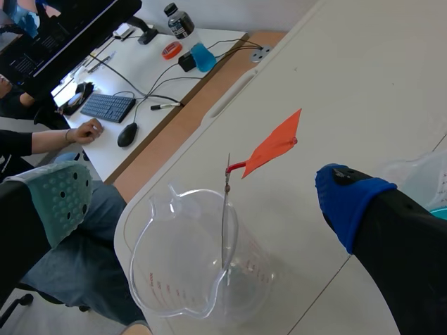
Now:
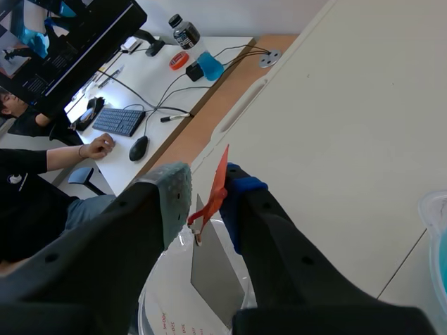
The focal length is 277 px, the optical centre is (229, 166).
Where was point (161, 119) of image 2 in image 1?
[151, 107]
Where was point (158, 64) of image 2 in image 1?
[151, 52]
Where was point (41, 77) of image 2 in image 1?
[30, 57]
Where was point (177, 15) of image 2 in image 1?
[173, 4]
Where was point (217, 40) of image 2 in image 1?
[211, 32]
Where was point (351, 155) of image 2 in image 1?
[330, 142]
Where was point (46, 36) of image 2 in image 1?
[37, 16]
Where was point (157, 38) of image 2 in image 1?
[150, 26]
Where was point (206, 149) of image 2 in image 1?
[196, 133]
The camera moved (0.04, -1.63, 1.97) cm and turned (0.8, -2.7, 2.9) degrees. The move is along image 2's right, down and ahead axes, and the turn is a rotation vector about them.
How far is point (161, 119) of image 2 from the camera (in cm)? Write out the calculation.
Same point in image 1: (151, 107)
Lens distortion: small
With the camera's turn undone = (151, 107) rotated by (-0.8, 2.7, -2.9) degrees = (162, 115)
Disparity in y = 115 - 119 = -4 px, too small to triangulate
Depth by eye ≈ 94.5 cm
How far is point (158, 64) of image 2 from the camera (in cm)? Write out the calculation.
Same point in image 1: (151, 52)
Lens distortion: small
With the camera's turn undone = (151, 52) rotated by (-0.8, 2.7, -2.9) degrees = (160, 62)
Disparity in x = 160 - 158 = 2 px, too small to triangulate
Depth by eye ≈ 127.1 cm
